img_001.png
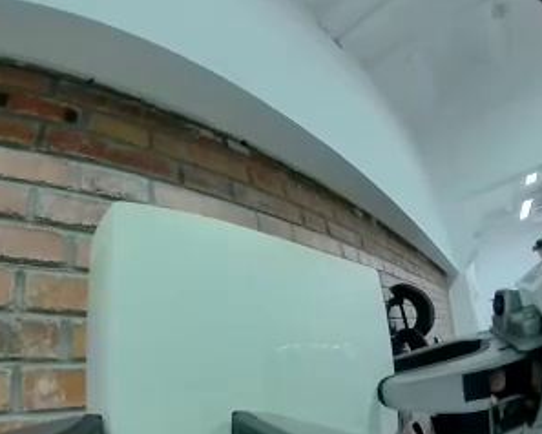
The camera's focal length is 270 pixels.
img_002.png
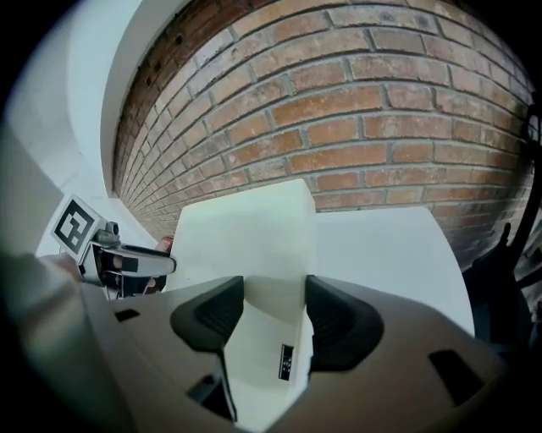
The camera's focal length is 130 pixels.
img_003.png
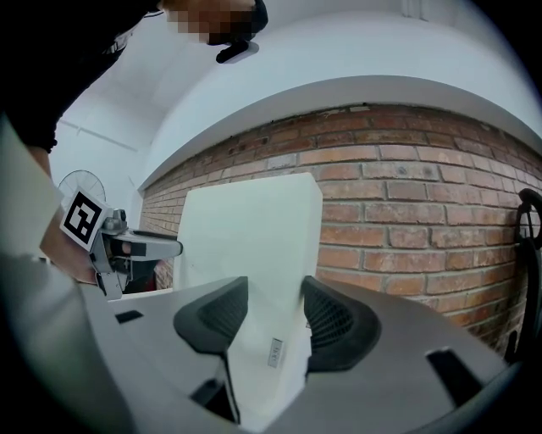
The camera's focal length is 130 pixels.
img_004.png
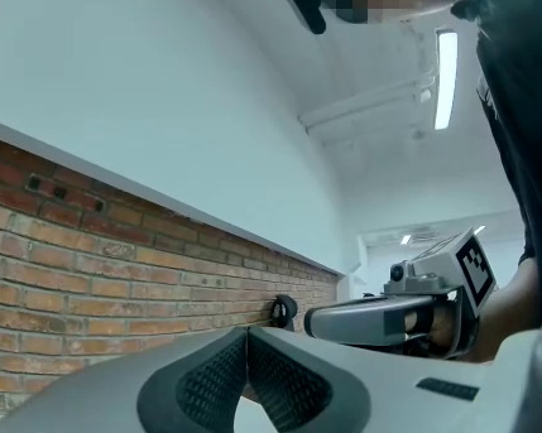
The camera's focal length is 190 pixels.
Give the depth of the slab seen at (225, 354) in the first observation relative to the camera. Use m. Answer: 0.101
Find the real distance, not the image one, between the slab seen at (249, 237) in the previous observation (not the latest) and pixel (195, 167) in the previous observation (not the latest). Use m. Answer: 0.853
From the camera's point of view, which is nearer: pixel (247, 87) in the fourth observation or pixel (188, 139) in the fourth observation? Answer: pixel (188, 139) in the fourth observation
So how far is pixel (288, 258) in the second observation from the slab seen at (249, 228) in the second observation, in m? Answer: 0.048
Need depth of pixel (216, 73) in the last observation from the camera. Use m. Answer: 0.807
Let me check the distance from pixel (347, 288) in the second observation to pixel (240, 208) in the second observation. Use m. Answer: 0.120
